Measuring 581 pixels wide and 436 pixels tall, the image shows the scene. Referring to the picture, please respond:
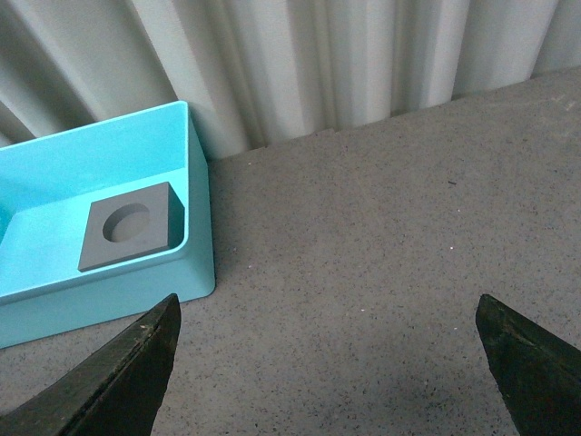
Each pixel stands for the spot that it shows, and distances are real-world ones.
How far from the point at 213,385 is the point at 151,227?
6.38 inches

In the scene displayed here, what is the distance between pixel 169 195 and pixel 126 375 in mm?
331

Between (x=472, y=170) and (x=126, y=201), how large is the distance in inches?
15.89

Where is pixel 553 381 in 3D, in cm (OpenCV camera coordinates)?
(5.4, 3.3, 7.4)

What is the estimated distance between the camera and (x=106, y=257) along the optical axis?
34.0cm

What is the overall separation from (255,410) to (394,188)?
0.289 meters

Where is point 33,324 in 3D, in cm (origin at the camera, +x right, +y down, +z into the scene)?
(-25.9, 10.2, 35.8)

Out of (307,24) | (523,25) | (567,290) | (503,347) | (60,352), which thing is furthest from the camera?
(523,25)

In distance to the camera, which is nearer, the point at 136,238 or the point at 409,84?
the point at 136,238

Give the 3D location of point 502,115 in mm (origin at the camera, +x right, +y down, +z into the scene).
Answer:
(289, -146, 490)

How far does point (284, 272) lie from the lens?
0.394 m

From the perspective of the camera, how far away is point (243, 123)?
0.522 meters

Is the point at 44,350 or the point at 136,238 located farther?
the point at 44,350

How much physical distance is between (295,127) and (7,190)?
0.414 m

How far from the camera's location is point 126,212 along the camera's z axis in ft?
1.266

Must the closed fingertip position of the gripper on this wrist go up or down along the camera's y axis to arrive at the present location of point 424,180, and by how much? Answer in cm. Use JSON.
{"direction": "up", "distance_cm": 7.4}

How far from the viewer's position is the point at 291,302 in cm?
37.1

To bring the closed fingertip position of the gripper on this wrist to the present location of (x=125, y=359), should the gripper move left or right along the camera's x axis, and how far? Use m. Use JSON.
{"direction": "left", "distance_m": 0.041}

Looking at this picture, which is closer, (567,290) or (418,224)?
(567,290)

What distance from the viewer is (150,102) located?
476 millimetres

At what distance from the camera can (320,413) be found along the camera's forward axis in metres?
0.304

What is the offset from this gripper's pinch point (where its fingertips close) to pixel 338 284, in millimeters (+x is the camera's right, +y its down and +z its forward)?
(40, 42, 274)

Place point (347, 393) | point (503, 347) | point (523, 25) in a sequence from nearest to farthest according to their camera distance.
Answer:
point (503, 347)
point (347, 393)
point (523, 25)

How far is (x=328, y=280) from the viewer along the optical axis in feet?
1.242

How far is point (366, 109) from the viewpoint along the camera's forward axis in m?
0.520

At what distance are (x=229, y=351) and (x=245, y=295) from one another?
5.9cm

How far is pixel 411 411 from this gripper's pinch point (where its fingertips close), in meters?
0.251
